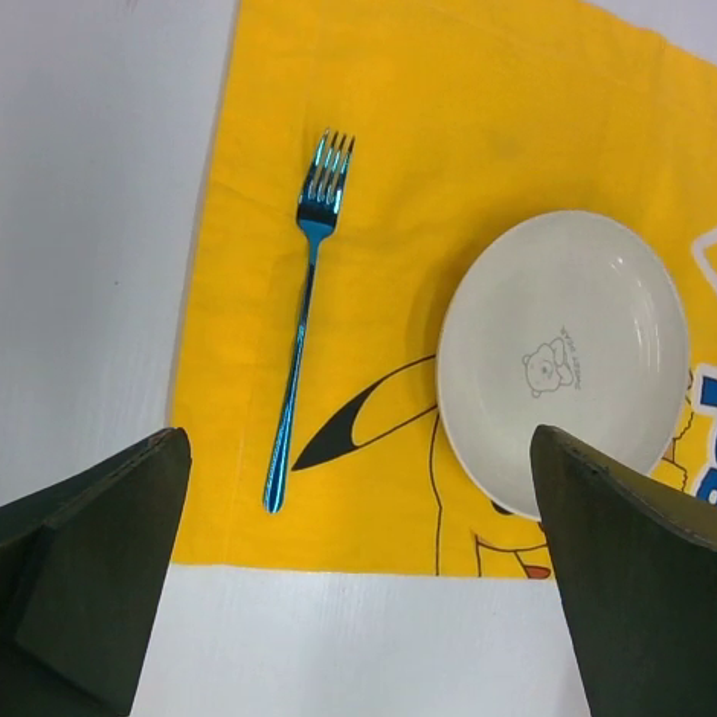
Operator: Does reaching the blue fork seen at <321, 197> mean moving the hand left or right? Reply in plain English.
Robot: To reach the blue fork seen at <321, 197>, the hand has to go left.
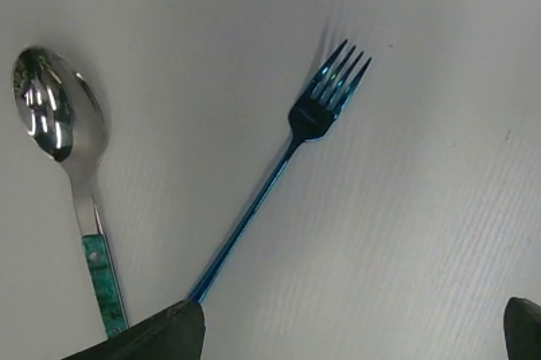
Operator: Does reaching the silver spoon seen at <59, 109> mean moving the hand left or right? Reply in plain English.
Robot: To reach the silver spoon seen at <59, 109>, the hand has to go left.
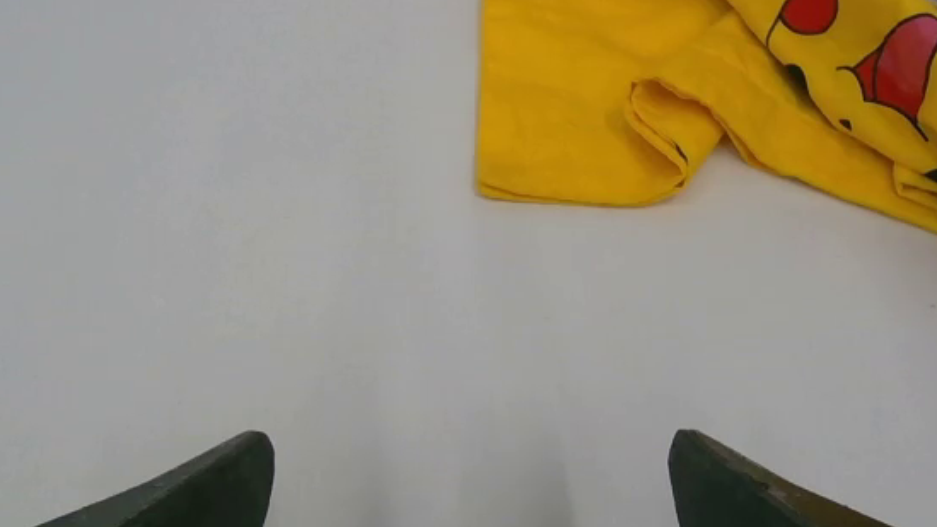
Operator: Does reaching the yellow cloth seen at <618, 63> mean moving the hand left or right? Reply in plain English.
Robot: To reach the yellow cloth seen at <618, 63>, the hand has to go right.
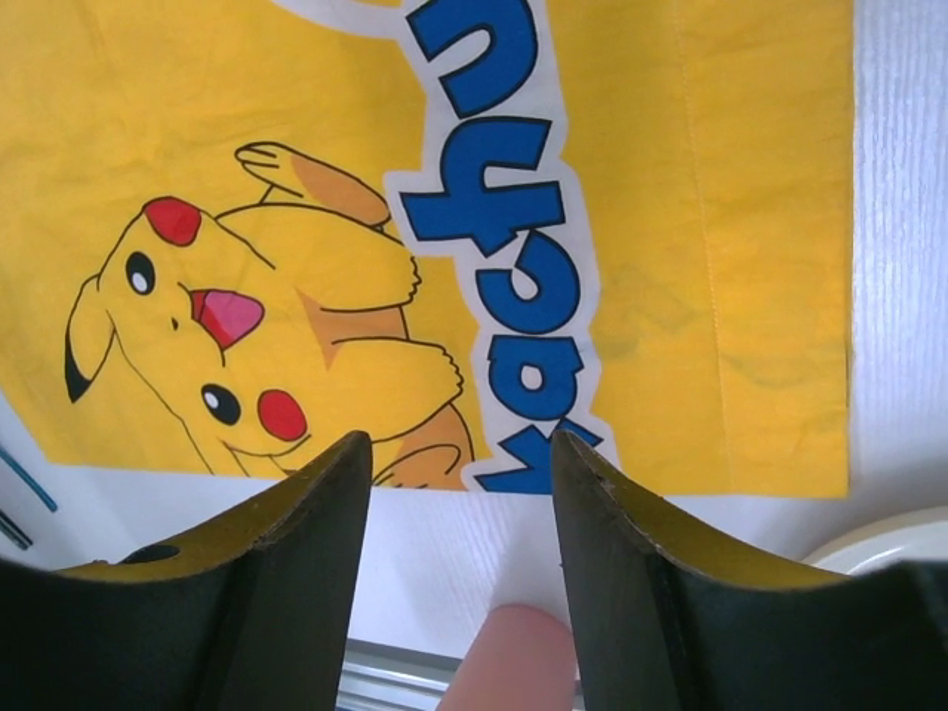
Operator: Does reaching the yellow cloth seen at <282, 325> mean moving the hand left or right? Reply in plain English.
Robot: To reach the yellow cloth seen at <282, 325>, the hand has to go left.
